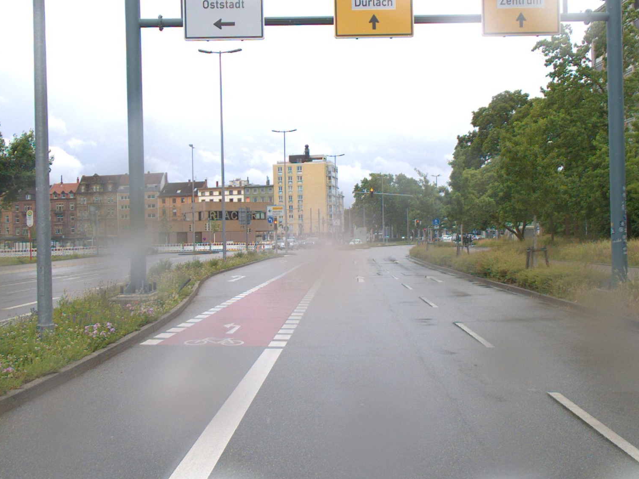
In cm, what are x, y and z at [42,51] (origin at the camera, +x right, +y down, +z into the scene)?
(-393, -255, 972)

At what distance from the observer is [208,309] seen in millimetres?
15424

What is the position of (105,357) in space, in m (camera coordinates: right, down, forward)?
(-2.68, 1.40, 8.58)

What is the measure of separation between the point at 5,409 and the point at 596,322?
10475 millimetres

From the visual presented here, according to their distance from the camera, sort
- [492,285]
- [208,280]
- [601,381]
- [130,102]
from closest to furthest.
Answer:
[601,381] → [130,102] → [492,285] → [208,280]

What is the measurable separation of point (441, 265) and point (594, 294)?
24.3 metres

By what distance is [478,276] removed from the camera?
1069 inches

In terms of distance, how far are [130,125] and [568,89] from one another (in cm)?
3958

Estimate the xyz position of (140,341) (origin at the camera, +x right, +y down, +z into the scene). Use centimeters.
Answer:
(-270, 146, 1030)

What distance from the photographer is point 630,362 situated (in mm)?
8691

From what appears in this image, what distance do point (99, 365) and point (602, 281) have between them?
43.6 feet

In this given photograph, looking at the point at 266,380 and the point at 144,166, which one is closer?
the point at 266,380

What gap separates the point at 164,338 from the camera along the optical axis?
10.8 meters

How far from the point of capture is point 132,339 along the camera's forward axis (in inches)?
393

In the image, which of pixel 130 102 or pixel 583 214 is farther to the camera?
pixel 583 214

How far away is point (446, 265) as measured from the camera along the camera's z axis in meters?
37.7

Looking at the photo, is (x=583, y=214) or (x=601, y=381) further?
(x=583, y=214)

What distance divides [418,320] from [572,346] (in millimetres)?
3900

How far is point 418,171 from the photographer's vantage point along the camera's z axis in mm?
50427

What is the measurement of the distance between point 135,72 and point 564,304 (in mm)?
10960

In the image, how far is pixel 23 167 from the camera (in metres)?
52.8

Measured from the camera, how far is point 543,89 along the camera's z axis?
1912 inches

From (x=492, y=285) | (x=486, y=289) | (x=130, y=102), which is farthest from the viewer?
(x=492, y=285)
